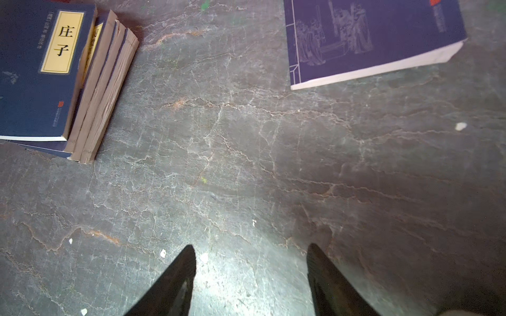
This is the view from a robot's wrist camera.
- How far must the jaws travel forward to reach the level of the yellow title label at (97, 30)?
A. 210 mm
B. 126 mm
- A. 210 mm
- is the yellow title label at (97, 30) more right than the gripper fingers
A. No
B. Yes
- A. No
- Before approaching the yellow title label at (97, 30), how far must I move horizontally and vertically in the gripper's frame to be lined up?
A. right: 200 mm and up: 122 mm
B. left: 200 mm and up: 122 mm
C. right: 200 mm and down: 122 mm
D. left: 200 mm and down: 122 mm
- B. left: 200 mm and up: 122 mm
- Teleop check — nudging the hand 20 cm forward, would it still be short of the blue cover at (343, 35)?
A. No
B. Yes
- A. No
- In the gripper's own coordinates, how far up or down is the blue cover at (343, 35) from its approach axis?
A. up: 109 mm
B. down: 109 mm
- A. up: 109 mm
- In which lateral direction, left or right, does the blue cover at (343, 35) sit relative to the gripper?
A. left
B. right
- B. right
